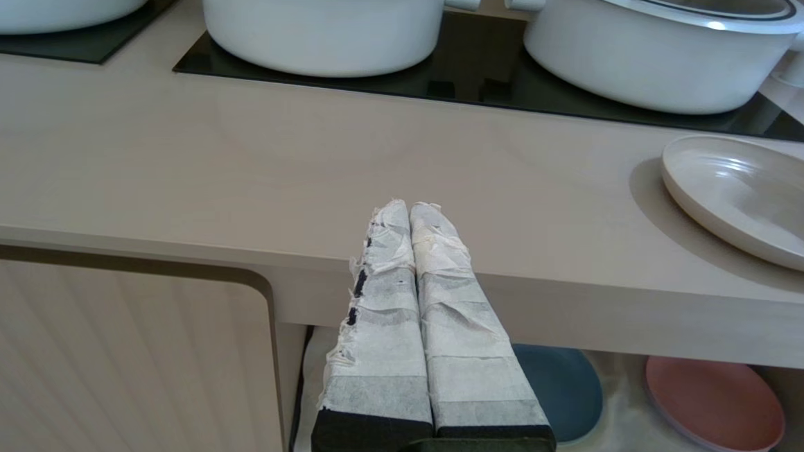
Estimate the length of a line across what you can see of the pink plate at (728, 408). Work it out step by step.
Real size ≈ 20.2 cm
Edge pixels: (652, 401), (784, 414)
Size in pixels = sqrt((784 - 652)^2 + (414 - 401)^2) = 133 px
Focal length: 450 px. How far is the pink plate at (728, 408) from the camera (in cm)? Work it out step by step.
Distance = focal length * real size / size in pixels = 450 * 20.2 / 133 = 68.3 cm
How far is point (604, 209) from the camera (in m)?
0.412
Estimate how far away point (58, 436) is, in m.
0.577
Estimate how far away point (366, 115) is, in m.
0.494
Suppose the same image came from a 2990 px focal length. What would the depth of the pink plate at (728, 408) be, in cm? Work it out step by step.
Distance = focal length * real size / size in pixels = 2990 * 20.2 / 133 = 454.1 cm
